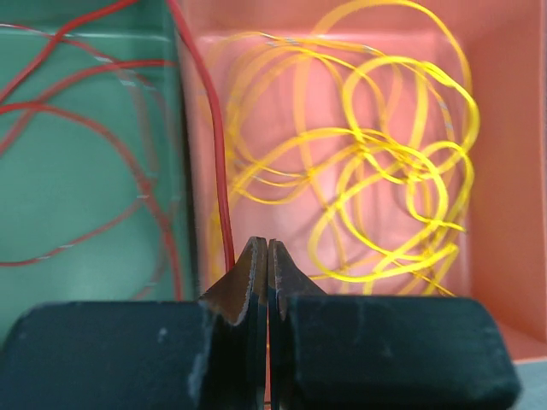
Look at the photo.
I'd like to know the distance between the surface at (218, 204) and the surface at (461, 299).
Roughly 17.1 cm.

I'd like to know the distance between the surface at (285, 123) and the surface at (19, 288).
Roughly 18.2 cm.

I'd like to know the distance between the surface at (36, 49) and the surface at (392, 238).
Roughly 24.0 cm.

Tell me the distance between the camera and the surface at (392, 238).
Roughly 22.4 cm.

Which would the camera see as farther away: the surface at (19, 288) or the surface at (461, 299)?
The surface at (19, 288).

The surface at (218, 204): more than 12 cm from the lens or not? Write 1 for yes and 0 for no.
1

